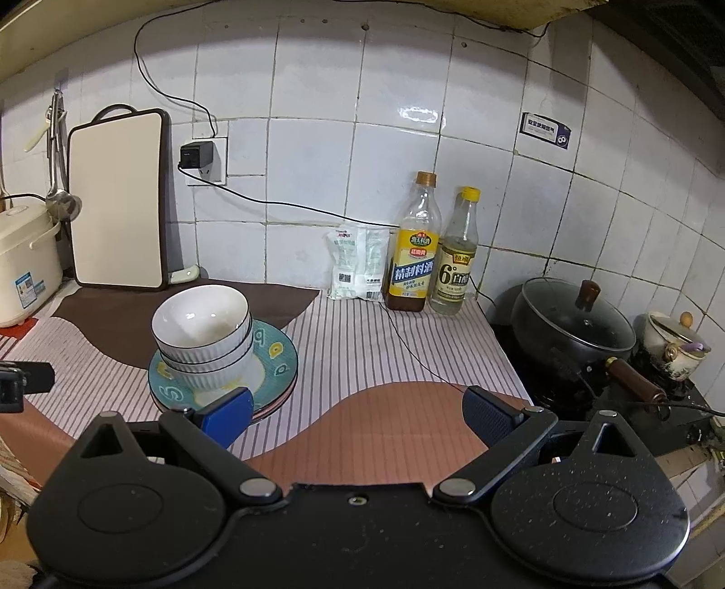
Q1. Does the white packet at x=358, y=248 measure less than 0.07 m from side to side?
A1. no

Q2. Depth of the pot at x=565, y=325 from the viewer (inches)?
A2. 18.5 in

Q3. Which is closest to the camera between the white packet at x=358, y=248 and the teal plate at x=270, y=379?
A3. the teal plate

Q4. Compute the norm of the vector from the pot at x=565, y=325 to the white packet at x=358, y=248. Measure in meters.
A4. 0.394 m

